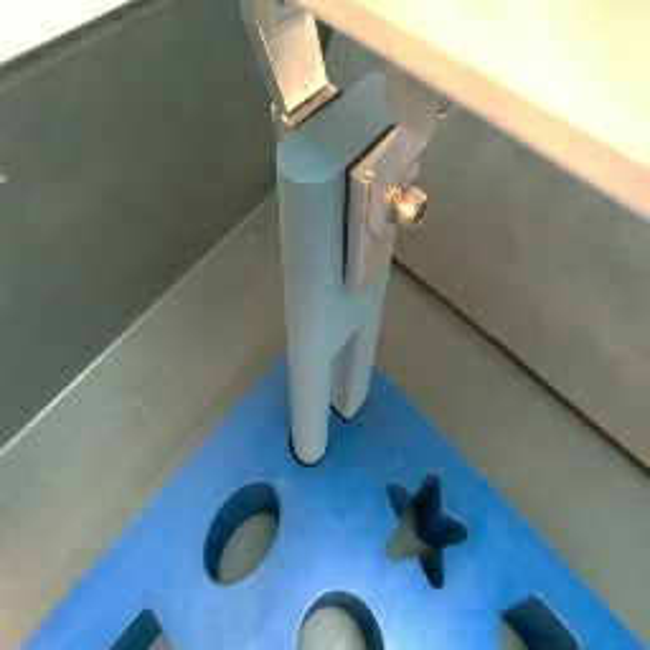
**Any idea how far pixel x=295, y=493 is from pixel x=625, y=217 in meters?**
0.268

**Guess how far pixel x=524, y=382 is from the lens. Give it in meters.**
0.316

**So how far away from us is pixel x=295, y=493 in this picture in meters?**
0.219

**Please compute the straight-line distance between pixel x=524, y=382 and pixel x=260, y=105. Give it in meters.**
0.283

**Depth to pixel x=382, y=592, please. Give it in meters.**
0.200

